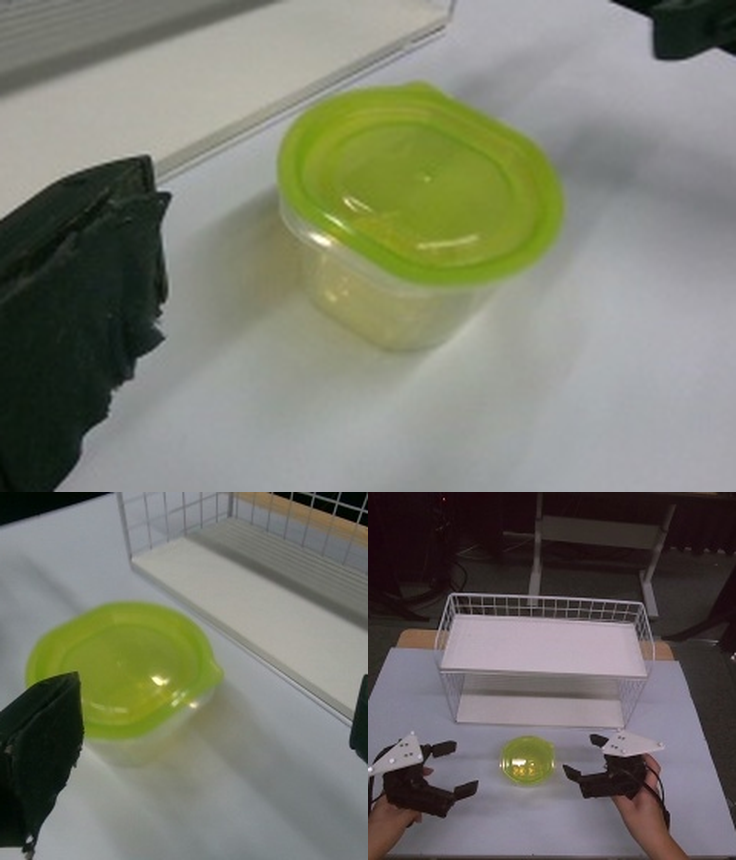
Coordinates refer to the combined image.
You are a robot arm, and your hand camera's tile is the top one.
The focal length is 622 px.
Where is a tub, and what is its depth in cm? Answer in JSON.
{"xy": [417, 210], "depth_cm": 22.5}
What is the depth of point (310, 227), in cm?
19.6
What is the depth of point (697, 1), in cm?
22.0
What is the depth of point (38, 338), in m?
0.063
